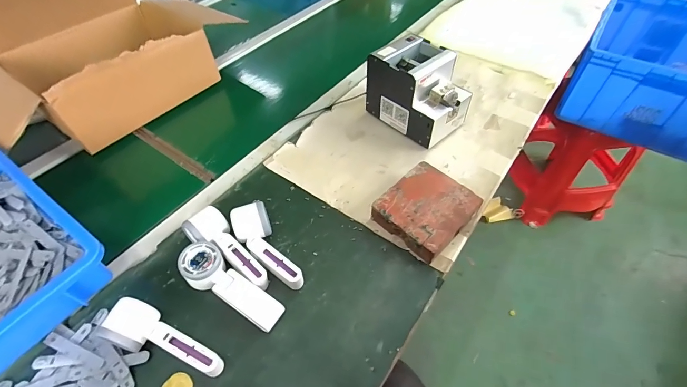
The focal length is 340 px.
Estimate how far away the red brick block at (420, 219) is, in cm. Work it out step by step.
Opposite edges: (389, 187), (453, 238)
True size ≈ 14.0 cm
Apparent size = √((453 - 389)² + (238 - 187)²) = 82 px
Depth = focal length · true size / apparent size = 340 · 14.0 / 82 = 58.0 cm
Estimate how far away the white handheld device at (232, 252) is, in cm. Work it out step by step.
Opposite edges: (202, 209), (265, 289)
True size ≈ 16.0 cm
Apparent size = √((265 - 202)² + (289 - 209)²) = 102 px
Depth = focal length · true size / apparent size = 340 · 16.0 / 102 = 53.3 cm
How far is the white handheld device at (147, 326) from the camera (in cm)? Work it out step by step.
Opposite edges: (108, 312), (221, 373)
True size ≈ 17.3 cm
Apparent size = √((221 - 108)² + (373 - 312)²) = 128 px
Depth = focal length · true size / apparent size = 340 · 17.3 / 128 = 46.0 cm
